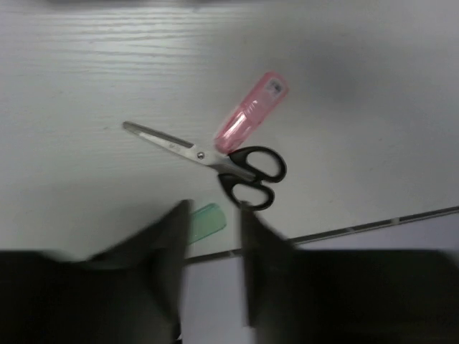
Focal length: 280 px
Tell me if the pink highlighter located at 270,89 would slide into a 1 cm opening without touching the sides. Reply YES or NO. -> NO
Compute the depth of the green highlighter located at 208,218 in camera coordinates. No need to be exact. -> ~27 cm
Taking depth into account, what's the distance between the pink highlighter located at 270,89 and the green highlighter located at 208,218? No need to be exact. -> ~13 cm
